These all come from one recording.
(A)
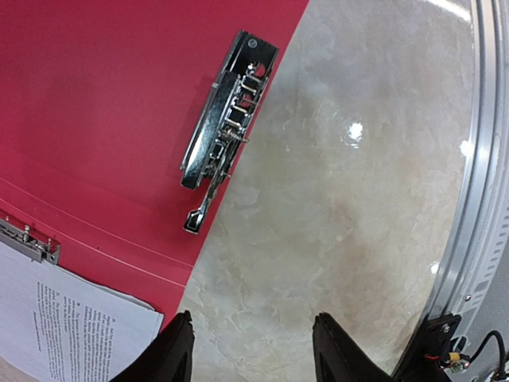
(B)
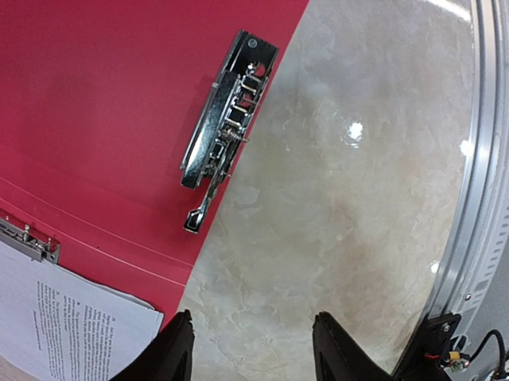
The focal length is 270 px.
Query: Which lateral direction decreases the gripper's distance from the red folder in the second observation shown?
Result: Left.
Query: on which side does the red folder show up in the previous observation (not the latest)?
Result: Left.
